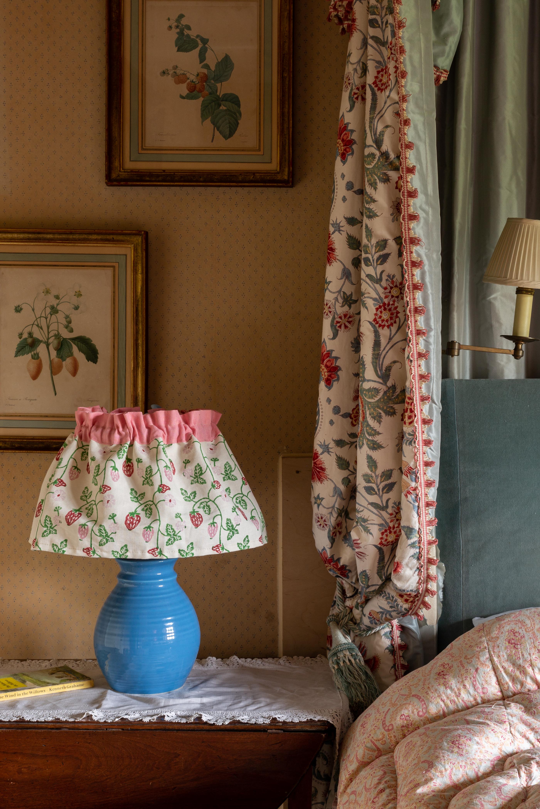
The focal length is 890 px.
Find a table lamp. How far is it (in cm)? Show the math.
Pixel: (146, 528)
Edges: (138, 409), (148, 693)
Size in pixels = √((148 - 138)² + (693 - 409)²) = 284 px
Real size ≈ 45.9 cm
Distance = focal length · real size / size in pixels = 890 · 45.9 / 284 = 143.8 cm
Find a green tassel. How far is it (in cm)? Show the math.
Pixel: (351, 672)
Edges: (330, 624), (366, 707)
Size in pixels = √((366 - 330)² + (707 - 624)²) = 90 px
Real size ≈ 15.1 cm
Distance = focal length · real size / size in pixels = 890 · 15.1 / 90 = 149.3 cm
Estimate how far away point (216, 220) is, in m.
1.77
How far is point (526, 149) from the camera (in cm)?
168.4
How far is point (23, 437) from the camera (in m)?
1.76
